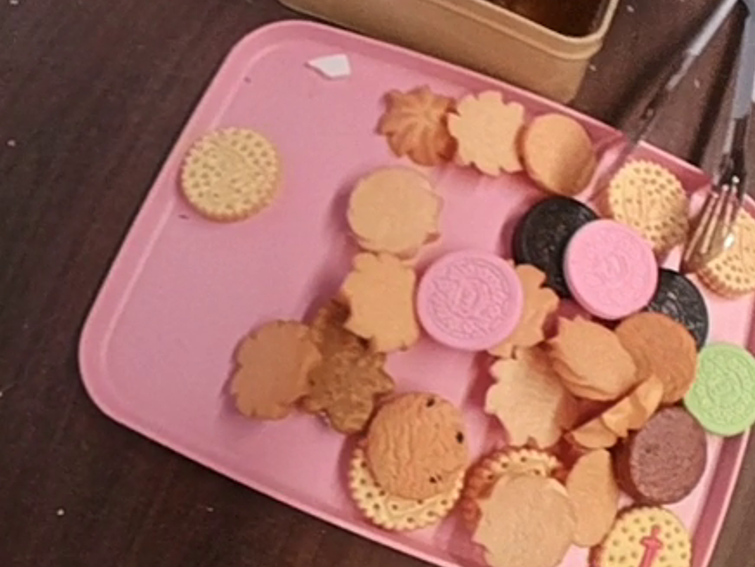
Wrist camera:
**Question:** Estimate the camera's range to the pink cookie at column 470, row 292. Answer in a sentence.
**Answer:** The z-distance from the camera to the pink cookie at column 470, row 292 is 23.8 centimeters.

**Question:** Could you tell me whether the pink cookie at column 470, row 292 would fit into a gap 2 centimeters wide? Reply YES or NO.
**Answer:** NO

**Question:** Camera-to-pink tray at column 193, row 283 range? Answer in a sentence.
**Answer:** The pink tray at column 193, row 283 sits 26.4 centimeters from the camera.

